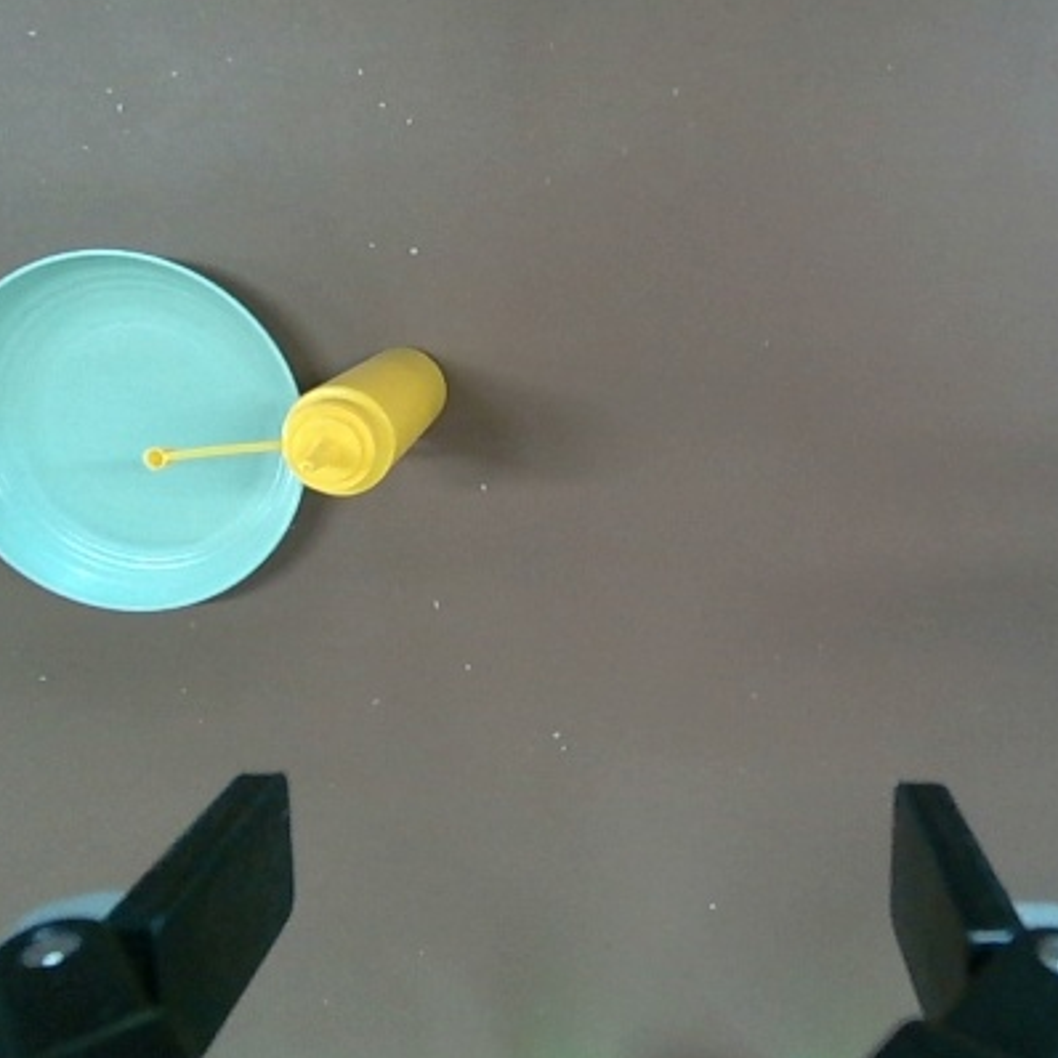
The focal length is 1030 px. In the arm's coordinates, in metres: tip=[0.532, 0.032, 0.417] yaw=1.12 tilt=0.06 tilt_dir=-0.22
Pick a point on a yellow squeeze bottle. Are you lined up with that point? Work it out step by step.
Yellow squeeze bottle: at (352, 426)
Going straight down, the gripper lands at: (632, 409)
Gap right in the image ≈ -0.113 m
Gap up in the image ≈ 0.018 m
Image right, in the arm's axes = (cos(yaw), sin(yaw)) = (cos(1.12), sin(1.12)) = (0.436, 0.900)
Image up, in the arm's axes = (-sin(yaw), cos(yaw)) = (-0.900, 0.436)
Move = gap right × image right + gap up × image up = -0.113 × (0.436, 0.900) + 0.018 × (-0.900, 0.436) = (-0.065, -0.094) m
Target = tip + move = (0.532, 0.032) + (-0.065, -0.094) = (0.467, -0.062) m
Length of the move = √((-0.065)² + (-0.094)²) = 0.114 m
Lined up (within 0.02 m)? 0.114 ≥ 0.02, so no
